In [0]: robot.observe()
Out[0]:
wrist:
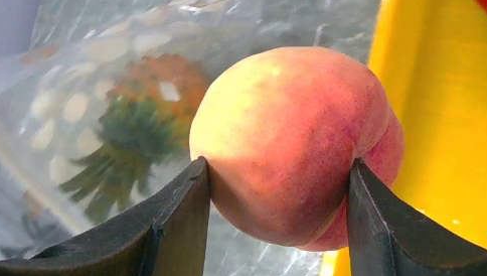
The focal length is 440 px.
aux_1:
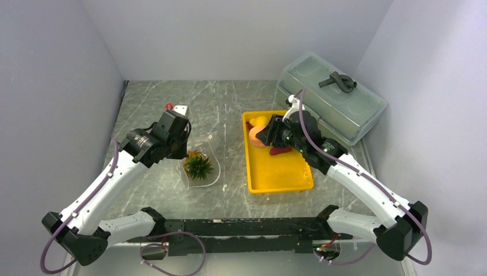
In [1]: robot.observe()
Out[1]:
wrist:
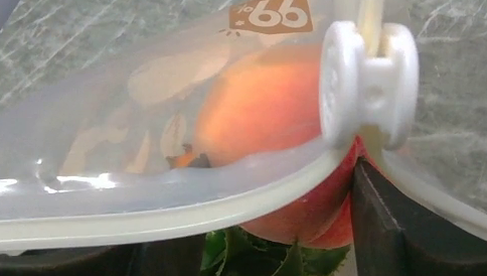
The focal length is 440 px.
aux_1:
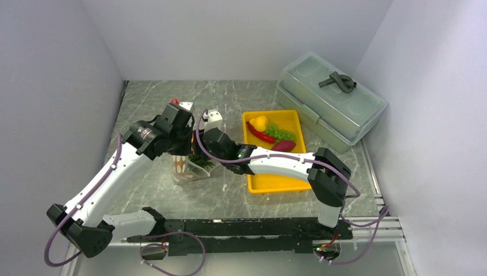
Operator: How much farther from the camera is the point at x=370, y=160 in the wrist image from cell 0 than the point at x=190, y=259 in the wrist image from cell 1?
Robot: 1.3 in
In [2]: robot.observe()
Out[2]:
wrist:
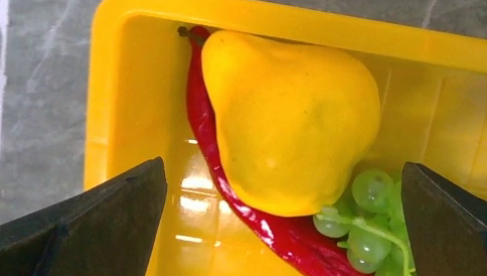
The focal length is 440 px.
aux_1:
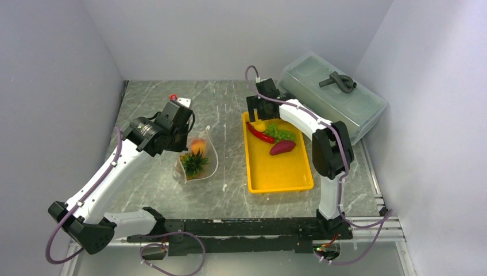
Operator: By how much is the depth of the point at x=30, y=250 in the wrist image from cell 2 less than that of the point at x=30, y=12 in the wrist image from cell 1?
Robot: 15.4 in
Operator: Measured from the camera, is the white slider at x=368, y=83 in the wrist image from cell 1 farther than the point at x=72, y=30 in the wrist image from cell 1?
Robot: No
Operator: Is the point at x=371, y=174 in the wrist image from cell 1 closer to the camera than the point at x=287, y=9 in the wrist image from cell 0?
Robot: Yes
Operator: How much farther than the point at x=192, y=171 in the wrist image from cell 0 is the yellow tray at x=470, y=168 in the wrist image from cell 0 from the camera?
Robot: 7.1 in
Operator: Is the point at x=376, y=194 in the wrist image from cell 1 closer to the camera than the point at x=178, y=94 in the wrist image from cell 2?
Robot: Yes
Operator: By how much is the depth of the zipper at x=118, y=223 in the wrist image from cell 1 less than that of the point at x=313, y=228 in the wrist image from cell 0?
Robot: 1.7 in
